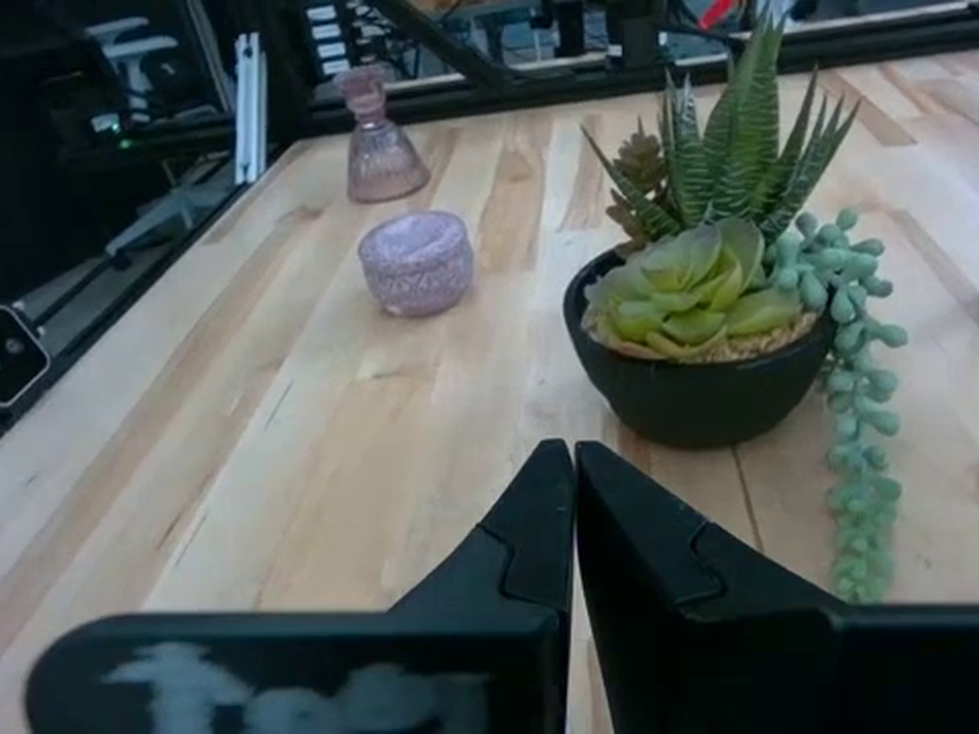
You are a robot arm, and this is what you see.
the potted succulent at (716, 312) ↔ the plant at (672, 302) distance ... 15 mm
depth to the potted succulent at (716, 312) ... 220 mm
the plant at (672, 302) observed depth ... 221 mm
